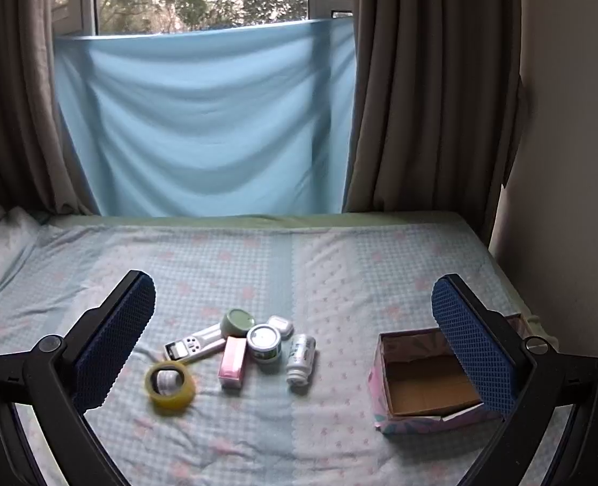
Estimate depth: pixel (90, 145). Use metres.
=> 1.107 m.
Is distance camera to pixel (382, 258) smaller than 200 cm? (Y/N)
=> Y.
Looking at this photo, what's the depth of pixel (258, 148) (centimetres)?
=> 115.8 cm.
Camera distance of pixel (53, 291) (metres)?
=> 0.801 m.
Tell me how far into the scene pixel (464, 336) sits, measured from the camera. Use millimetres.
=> 93 mm.
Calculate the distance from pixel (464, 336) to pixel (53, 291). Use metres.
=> 1.076 m.
